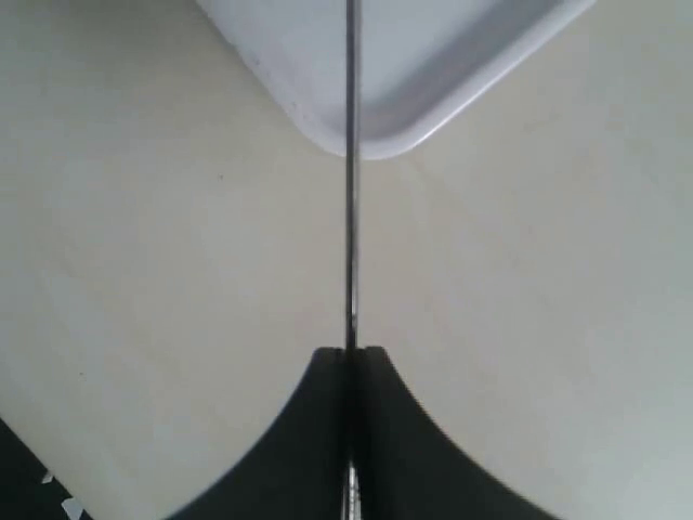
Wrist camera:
Need the farther of the spot at (362, 406) and the spot at (418, 333) from the camera.
=> the spot at (418, 333)
How far off is the spot at (418, 333) from the spot at (602, 366)?
=> 0.065 m
What distance separates the spot at (412, 208) from the spot at (221, 242)?
=> 0.072 m
Estimate depth: the spot at (609, 81).
=> 0.171 m
Camera-to-spot at (345, 185) range?
=> 0.190 m
